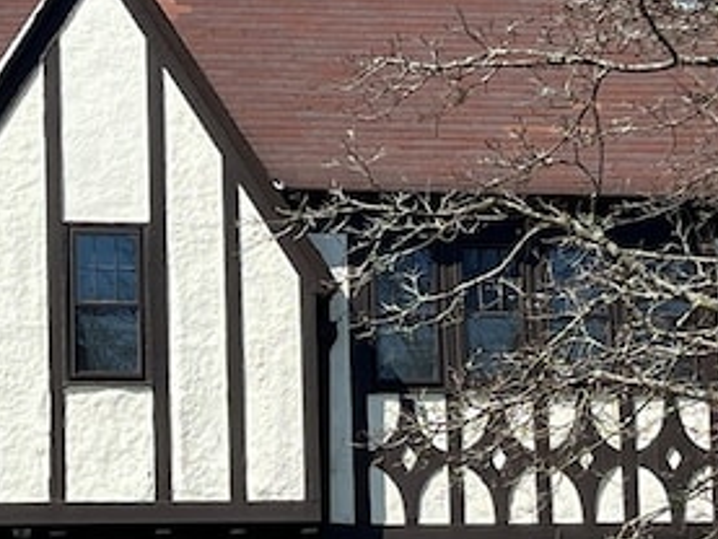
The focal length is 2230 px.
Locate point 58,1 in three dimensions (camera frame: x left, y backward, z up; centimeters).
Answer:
(262, -1944, 233)

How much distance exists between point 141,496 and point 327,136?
13.8 feet

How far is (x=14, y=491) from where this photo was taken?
734 inches

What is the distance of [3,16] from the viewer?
2168 centimetres

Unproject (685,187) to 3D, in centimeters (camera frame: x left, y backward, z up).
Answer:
(-187, -1279, 47)

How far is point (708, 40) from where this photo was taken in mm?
11665

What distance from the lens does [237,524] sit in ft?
62.6

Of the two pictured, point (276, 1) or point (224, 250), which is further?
point (276, 1)

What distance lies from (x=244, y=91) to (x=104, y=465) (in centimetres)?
441

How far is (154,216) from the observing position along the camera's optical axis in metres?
19.3

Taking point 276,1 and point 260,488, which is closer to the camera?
point 260,488

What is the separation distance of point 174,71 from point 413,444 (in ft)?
12.7

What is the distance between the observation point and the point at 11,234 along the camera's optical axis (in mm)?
19036

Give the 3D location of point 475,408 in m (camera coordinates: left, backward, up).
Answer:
(-0.65, -12.37, -0.77)

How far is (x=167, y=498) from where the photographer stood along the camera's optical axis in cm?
1895

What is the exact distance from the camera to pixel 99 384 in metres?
19.0

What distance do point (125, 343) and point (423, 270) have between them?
10.2 ft

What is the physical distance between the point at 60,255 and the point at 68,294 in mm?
349

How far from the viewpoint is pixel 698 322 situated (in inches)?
533

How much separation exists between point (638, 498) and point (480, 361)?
2004 mm
